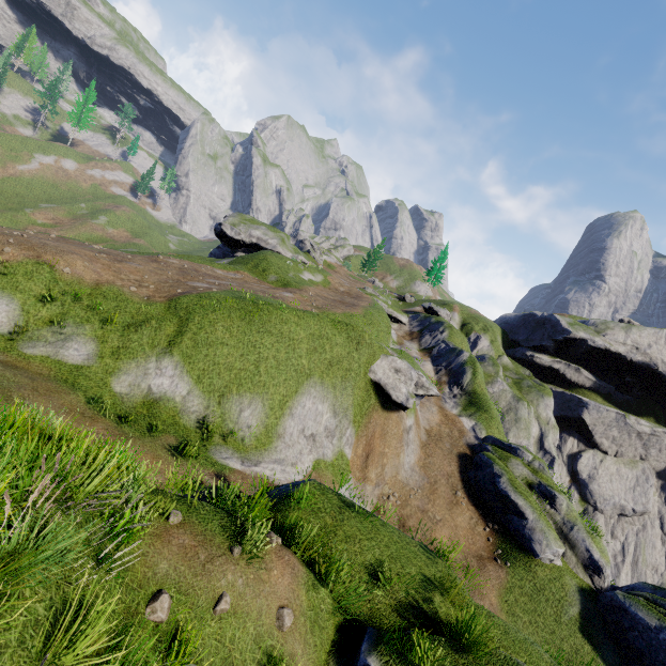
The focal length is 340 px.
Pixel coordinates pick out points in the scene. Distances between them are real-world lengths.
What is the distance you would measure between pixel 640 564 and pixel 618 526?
415 cm

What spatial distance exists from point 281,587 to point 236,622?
945mm

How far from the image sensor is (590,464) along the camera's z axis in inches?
1707

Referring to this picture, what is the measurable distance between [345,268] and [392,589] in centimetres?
5735

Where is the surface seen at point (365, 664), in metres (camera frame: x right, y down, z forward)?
(0.54, 5.61, 5.74)

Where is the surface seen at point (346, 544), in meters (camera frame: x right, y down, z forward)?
(0.32, 4.93, 7.91)

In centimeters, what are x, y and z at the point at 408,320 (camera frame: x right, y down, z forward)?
(1055, -175, 4750)

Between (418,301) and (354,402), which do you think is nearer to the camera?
(354,402)

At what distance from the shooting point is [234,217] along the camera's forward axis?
47.0 meters

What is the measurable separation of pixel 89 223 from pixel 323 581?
78.6 meters

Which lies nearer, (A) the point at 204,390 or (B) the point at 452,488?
(A) the point at 204,390

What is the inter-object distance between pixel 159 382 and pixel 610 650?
73.4ft

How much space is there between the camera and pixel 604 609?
15413 millimetres

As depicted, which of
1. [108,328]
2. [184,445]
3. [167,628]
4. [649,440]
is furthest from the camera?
[649,440]

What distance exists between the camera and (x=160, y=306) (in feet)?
56.1

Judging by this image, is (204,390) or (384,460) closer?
(204,390)

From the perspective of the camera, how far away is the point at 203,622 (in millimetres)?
5057

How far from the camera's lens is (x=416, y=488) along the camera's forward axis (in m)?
19.4

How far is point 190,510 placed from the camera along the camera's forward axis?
6305 mm

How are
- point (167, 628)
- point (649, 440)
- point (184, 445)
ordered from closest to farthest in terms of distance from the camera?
point (167, 628)
point (184, 445)
point (649, 440)

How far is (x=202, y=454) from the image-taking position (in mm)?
12572

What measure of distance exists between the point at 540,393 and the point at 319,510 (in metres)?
43.1

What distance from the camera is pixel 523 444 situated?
36834 millimetres
